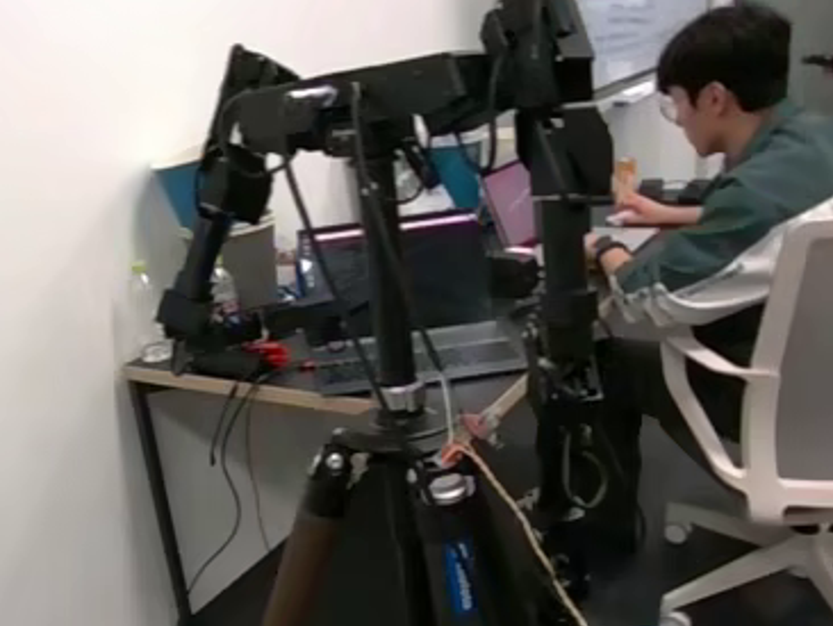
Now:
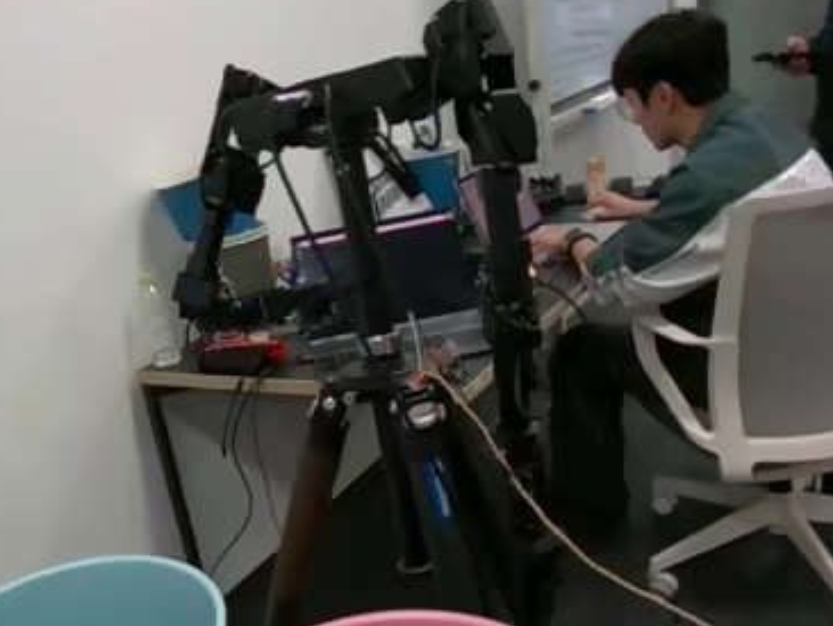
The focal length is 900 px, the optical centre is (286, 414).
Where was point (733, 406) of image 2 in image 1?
[768, 444]
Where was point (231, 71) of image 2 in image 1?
[238, 53]
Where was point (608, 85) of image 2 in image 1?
[643, 77]
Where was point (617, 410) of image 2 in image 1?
[635, 432]
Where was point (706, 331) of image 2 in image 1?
[745, 360]
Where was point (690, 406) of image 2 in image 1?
[719, 439]
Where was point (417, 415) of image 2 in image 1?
[440, 490]
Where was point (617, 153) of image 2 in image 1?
[647, 151]
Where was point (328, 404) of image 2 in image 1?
[333, 462]
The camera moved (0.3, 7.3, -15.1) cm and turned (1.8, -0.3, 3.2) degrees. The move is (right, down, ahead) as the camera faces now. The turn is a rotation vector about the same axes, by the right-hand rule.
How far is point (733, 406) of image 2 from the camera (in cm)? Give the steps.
Same point in image 1: (768, 444)
Lens distortion: small
Without the rotation = (768, 444) rotated by (-1.8, 0.3, -3.2) degrees = (776, 445)
Parallax in x = 776 - 733 = 43 px
Pixels from centre = 776 - 286 = 490 px
Depth = (focal length * move right - pixels from centre * move ahead) / parallax = (900 * 0.3 - 490 * (-15.1)) / 43 = (270 - (-7399)) / 43 = 7669 / 43 = 178.3 cm
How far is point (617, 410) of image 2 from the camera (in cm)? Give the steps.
Same point in image 1: (635, 432)
Lens distortion: small
Without the rotation = (635, 432) rotated by (-1.8, 0.3, -3.2) degrees = (642, 441)
Parallax in y = 441 - 410 = 31 px
Pixels from centre = 441 - 414 = 27 px
Depth = (focal length * move down - pixels from centre * move ahead) / parallax = (900 * 7.3 - 27 * (-15.1)) / 31 = (6570 - (-407.7)) / 31 = 6977.7 / 31 = 225.1 cm
